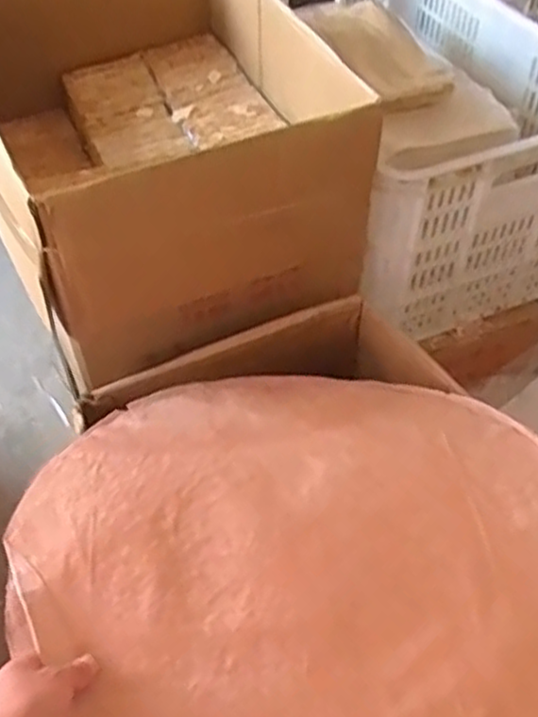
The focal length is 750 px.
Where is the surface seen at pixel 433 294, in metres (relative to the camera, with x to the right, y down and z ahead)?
(0.249, -0.095, 1.166)

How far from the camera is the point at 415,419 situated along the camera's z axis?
0.797m

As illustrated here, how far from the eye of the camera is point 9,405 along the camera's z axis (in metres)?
1.600

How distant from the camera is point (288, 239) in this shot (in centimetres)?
94.8

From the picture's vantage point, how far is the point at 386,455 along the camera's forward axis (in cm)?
75.7

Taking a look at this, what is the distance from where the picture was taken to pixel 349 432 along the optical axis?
78.7cm

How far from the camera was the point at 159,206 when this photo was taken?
2.694ft

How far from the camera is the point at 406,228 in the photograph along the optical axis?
1032mm

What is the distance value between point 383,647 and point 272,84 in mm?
857

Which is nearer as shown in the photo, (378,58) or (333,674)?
(333,674)

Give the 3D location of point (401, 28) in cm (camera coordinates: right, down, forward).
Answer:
(22.4, -56.0, 133.4)

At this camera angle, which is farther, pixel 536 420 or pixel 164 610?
pixel 536 420

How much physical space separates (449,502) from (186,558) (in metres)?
0.251

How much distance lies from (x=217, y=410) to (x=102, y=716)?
350mm

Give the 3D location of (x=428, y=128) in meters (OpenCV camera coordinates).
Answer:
(0.246, -0.353, 1.202)

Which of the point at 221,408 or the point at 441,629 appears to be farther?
the point at 221,408

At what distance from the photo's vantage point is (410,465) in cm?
74.1

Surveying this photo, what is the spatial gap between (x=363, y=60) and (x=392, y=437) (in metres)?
0.833

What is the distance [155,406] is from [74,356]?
6.22 inches

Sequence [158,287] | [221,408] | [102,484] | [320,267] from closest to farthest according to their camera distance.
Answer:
1. [102,484]
2. [221,408]
3. [158,287]
4. [320,267]

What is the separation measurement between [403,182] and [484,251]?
0.247 metres

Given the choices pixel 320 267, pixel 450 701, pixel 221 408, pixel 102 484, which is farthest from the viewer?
pixel 320 267

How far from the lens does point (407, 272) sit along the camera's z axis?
109.3cm
